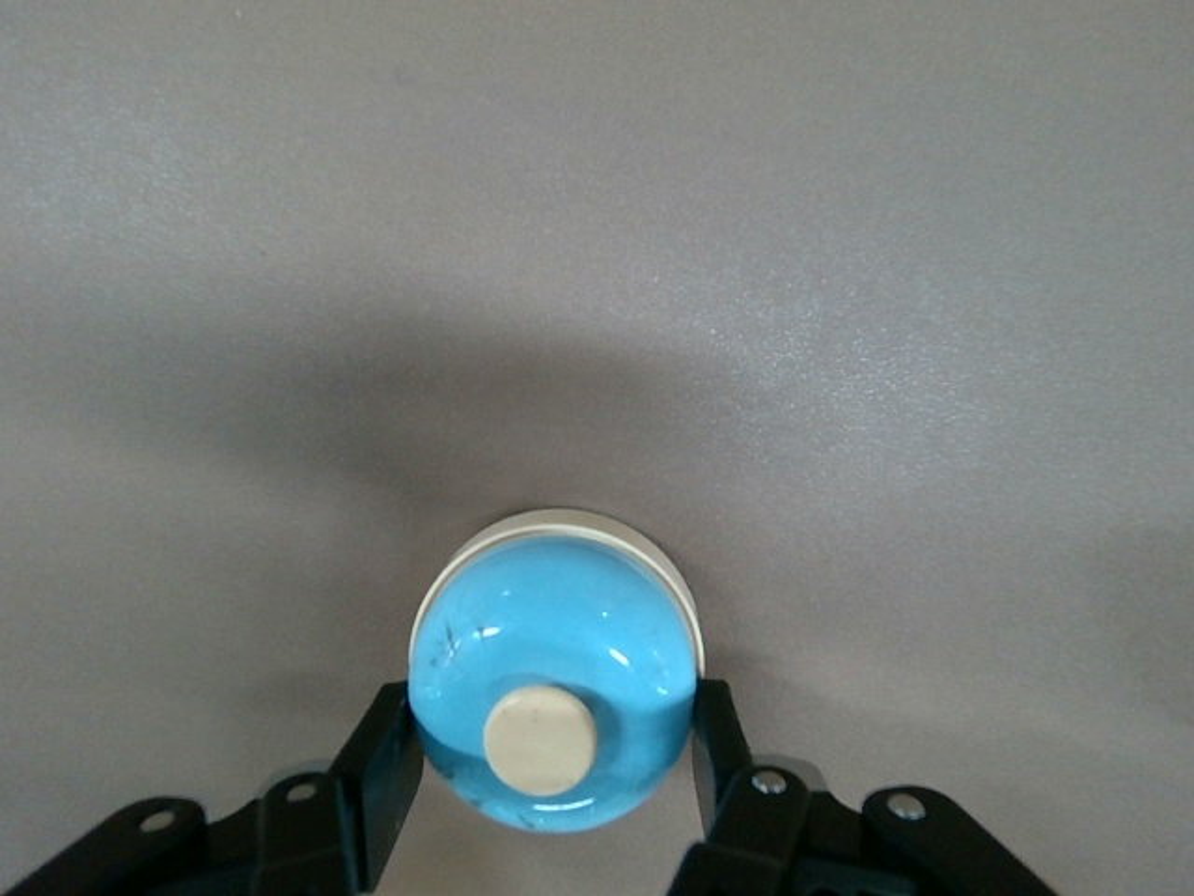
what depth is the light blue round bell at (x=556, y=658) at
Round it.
5 inches, roughly.
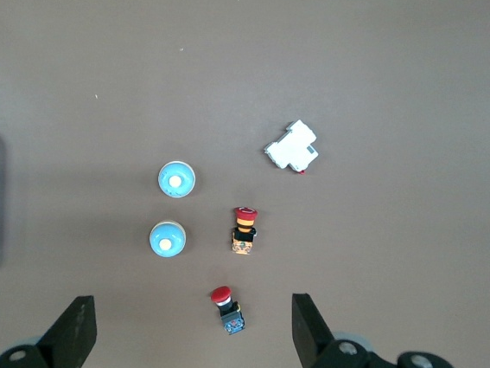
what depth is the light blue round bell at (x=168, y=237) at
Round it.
22 inches, roughly.
